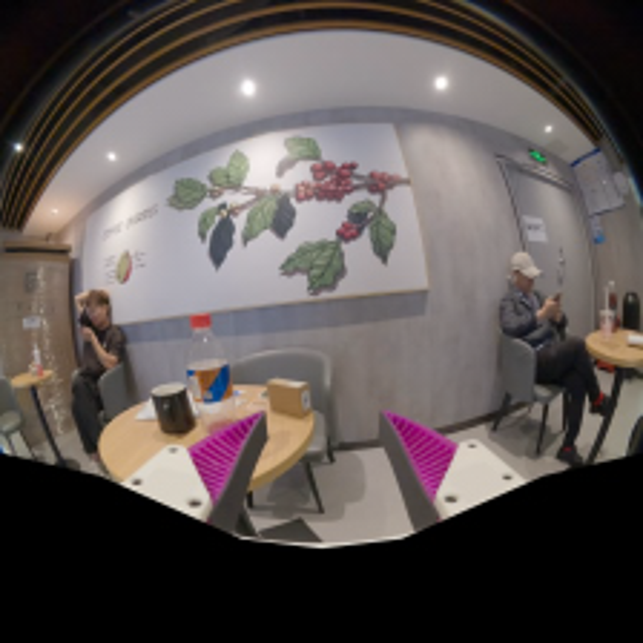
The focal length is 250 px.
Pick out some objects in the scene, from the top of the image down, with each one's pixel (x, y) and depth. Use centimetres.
coffee plant wall picture: [311, 213]; 140.6 cm
beige baseball cap: [523, 262]; 127.2 cm
gray chair: [308, 365]; 127.1 cm
plastic bottle with red cap: [208, 368]; 30.8 cm
gray chair: [518, 371]; 113.1 cm
brown cardboard box: [285, 397]; 54.9 cm
black cup: [170, 403]; 43.3 cm
white napkin: [147, 411]; 53.1 cm
round wooden table: [127, 443]; 35.8 cm

